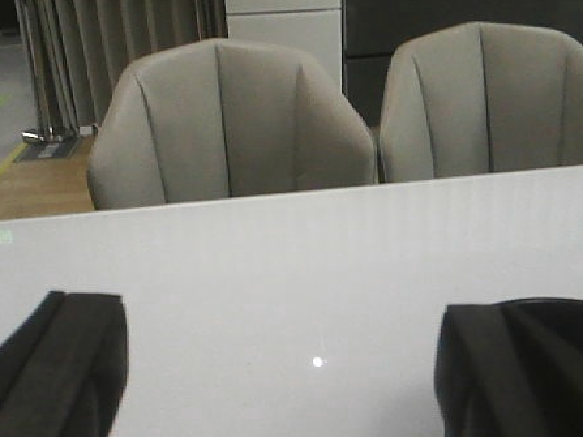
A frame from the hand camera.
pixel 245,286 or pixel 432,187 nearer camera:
pixel 245,286
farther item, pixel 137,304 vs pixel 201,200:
pixel 201,200
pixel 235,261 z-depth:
0.724 metres
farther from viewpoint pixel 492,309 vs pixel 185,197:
pixel 185,197
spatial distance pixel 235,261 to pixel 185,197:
0.449 metres
